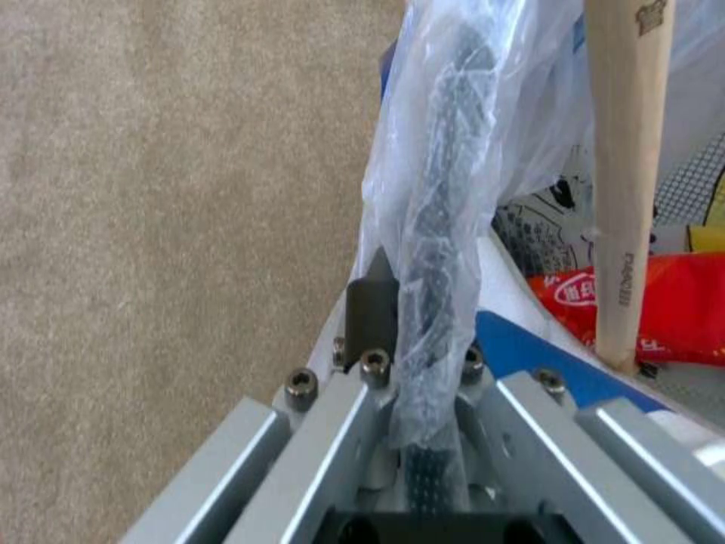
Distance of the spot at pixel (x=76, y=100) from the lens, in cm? Roughly 47.4 centimeters from the viewpoint.
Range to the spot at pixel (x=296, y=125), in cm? About 51.1 centimeters from the camera.
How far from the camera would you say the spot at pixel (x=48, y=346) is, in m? 0.397 meters.
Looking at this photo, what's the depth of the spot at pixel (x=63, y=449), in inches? About 14.8 inches from the camera.
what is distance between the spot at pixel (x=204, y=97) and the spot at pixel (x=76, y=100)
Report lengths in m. roughly 0.157 meters
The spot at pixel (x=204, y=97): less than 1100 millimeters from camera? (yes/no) yes
